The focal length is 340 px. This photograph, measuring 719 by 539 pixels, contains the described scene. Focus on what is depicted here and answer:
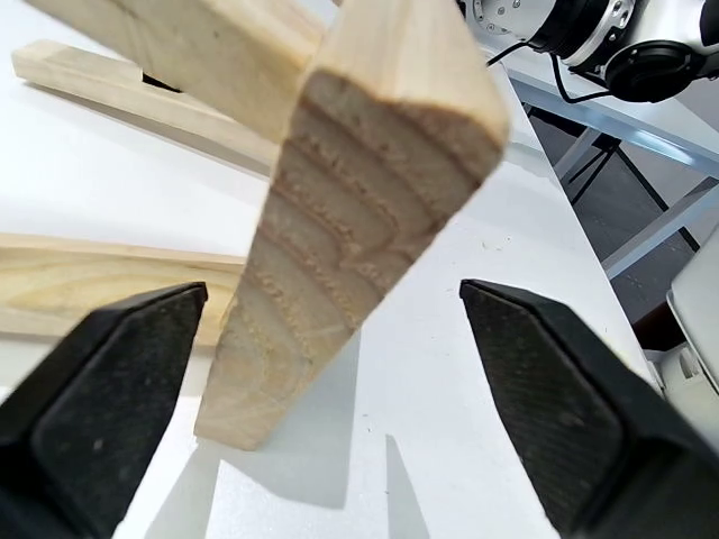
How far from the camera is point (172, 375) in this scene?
89 millimetres

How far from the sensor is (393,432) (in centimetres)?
15.9

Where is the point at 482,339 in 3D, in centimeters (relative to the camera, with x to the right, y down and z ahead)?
(3.5, 1.6, 9.3)

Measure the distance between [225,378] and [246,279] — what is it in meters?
0.04

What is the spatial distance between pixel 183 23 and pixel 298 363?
0.10 metres

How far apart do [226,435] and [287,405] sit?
0.126ft

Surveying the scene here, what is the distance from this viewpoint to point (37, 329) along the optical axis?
13.5cm

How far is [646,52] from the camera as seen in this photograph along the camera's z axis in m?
0.28

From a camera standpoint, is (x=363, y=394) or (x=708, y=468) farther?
(x=363, y=394)

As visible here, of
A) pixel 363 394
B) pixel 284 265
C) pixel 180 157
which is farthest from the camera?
pixel 180 157

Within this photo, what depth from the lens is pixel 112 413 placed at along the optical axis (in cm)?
6.6

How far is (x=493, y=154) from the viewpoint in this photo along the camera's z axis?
0.05m

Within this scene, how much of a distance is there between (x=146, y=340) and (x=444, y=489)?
13.7 centimetres

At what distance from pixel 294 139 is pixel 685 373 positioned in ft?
1.28

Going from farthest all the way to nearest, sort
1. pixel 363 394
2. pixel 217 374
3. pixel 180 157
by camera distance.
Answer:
pixel 180 157, pixel 363 394, pixel 217 374

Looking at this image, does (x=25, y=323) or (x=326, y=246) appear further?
(x=25, y=323)

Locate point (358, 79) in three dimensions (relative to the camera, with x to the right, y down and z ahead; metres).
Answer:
(0.000, -0.030, 0.049)

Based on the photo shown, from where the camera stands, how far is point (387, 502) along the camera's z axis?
0.459 feet

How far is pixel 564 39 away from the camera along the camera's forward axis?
304 mm

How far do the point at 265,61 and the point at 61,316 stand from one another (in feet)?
0.41

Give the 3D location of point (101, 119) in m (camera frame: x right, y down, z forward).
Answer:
(-0.176, -0.113, 0.235)

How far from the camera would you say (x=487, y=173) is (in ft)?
0.18
